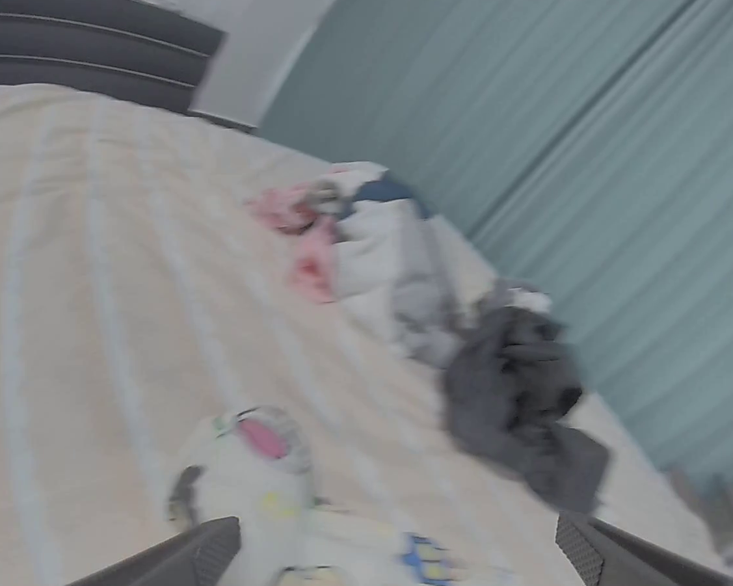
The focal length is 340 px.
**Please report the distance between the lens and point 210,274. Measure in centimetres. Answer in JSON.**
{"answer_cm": 33.9}

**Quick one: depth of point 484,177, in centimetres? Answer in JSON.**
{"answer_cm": 139.6}

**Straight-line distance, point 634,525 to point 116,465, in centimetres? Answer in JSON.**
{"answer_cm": 85.4}

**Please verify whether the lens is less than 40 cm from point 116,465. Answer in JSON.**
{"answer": true}

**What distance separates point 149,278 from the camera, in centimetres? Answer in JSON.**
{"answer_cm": 28.9}

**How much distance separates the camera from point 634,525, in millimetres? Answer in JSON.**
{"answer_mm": 459}

